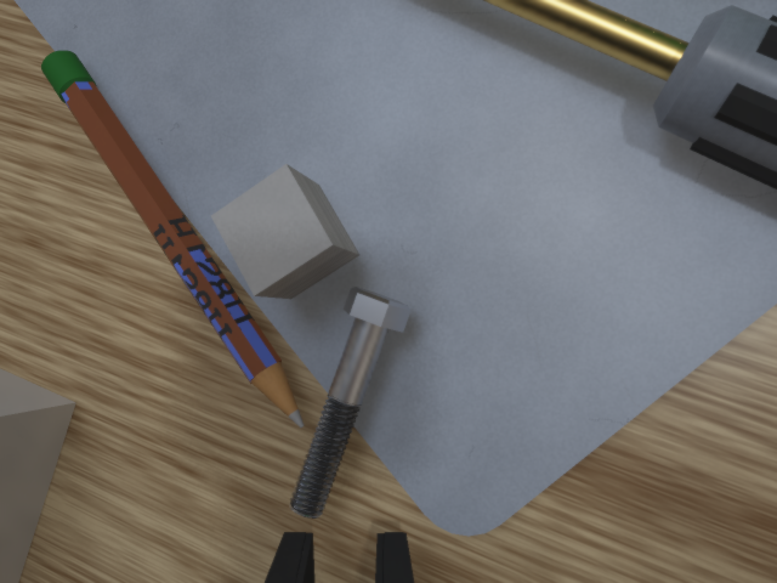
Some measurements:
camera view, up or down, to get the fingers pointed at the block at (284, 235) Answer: up
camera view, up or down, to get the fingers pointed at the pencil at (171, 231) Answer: up
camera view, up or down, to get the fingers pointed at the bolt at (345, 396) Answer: up
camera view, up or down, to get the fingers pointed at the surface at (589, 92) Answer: up
